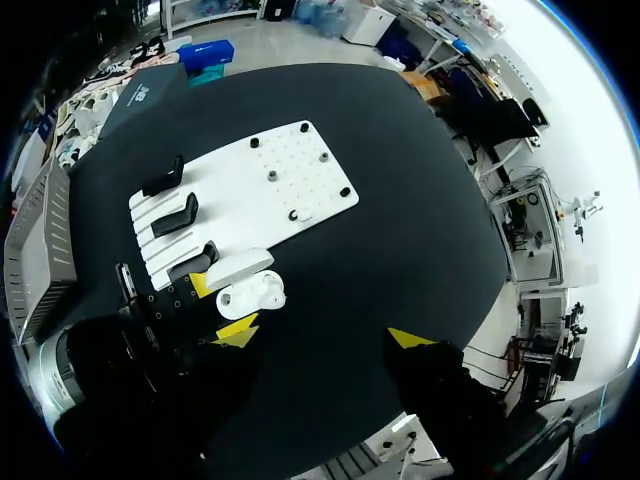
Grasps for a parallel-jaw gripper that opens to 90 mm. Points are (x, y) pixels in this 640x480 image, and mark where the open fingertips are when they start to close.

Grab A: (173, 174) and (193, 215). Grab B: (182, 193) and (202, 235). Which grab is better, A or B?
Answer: B

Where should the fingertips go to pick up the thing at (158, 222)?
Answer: [[174, 207], [185, 237]]

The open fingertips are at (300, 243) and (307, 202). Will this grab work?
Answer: Yes

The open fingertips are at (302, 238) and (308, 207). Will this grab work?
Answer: Yes

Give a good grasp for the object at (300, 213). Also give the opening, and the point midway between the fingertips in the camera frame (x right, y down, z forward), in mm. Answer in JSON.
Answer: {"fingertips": [[288, 239], [314, 206]], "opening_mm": 55, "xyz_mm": [-27, -35, 254]}

